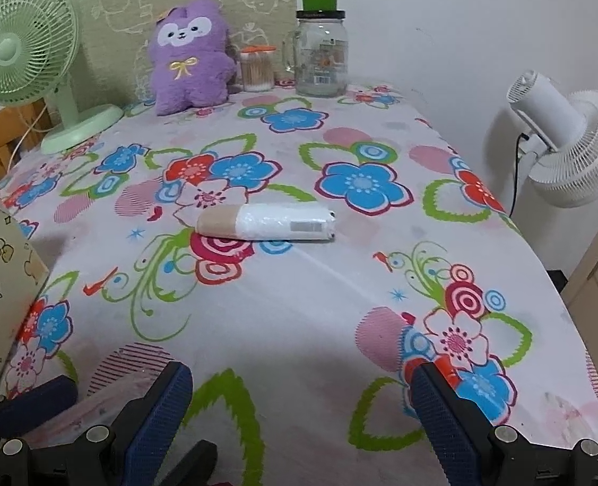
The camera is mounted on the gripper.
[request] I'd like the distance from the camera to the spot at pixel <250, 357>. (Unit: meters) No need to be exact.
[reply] 0.16 meters.
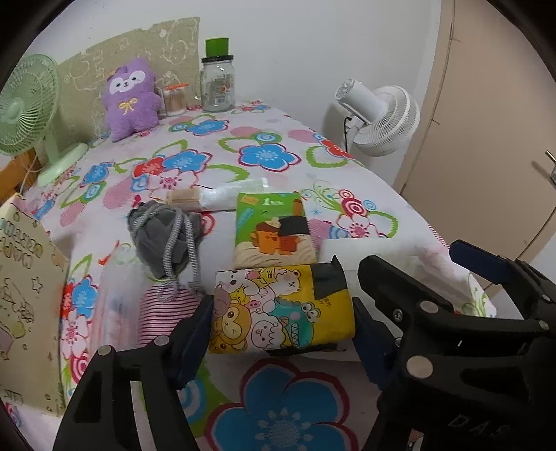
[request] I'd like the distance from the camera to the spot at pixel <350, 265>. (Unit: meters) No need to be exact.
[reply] 0.13 meters.
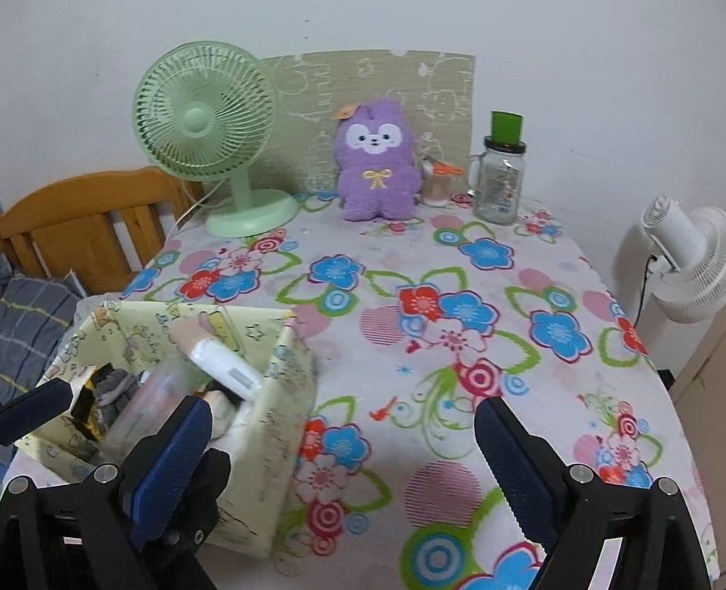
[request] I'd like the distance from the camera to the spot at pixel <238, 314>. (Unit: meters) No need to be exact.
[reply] 0.25 meters.
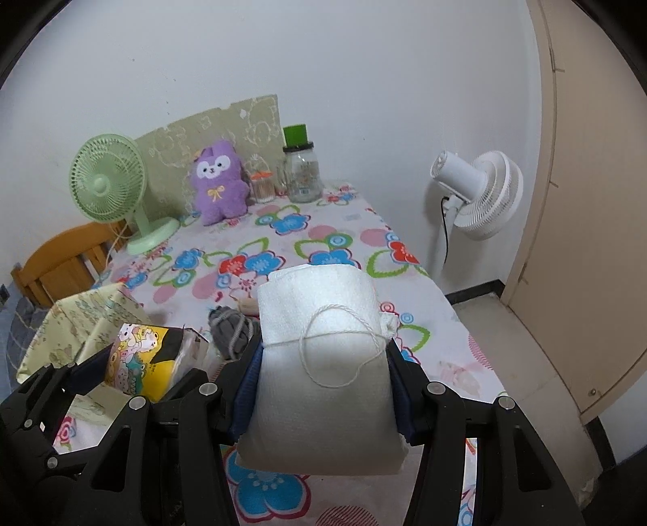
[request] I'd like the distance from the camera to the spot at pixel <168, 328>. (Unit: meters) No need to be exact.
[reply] 0.13 meters.
